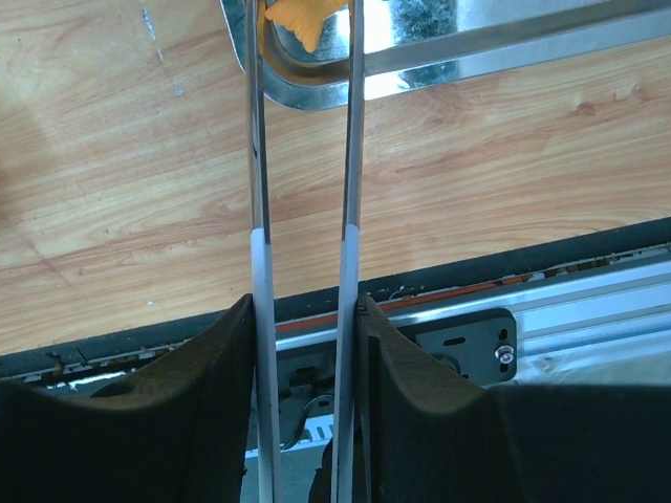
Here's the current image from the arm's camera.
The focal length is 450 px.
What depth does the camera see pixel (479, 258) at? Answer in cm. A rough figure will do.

About 32 centimeters from the camera.

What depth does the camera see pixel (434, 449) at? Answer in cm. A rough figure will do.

About 5 centimeters from the camera.

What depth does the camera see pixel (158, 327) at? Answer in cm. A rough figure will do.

About 33 centimeters from the camera.

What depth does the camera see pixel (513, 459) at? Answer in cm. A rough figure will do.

About 4 centimeters from the camera.

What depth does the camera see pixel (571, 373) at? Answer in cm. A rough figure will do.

About 36 centimeters from the camera.

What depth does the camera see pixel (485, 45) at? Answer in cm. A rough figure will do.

About 22 centimeters from the camera.

